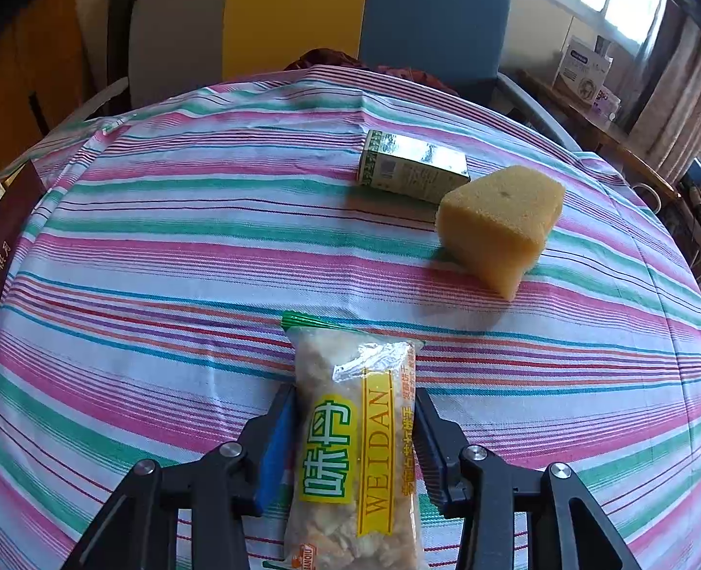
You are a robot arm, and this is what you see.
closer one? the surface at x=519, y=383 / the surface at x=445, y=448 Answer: The surface at x=445, y=448
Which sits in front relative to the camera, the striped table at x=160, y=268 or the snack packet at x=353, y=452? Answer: The snack packet
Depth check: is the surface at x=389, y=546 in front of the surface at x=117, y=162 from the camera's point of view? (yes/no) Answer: Yes
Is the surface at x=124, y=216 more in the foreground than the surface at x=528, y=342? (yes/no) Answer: No
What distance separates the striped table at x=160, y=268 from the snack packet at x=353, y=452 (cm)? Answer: Approx. 14.0 cm
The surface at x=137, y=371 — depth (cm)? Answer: Approx. 11.0 cm
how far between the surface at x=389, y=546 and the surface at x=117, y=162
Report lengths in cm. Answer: Approx. 34.5 cm
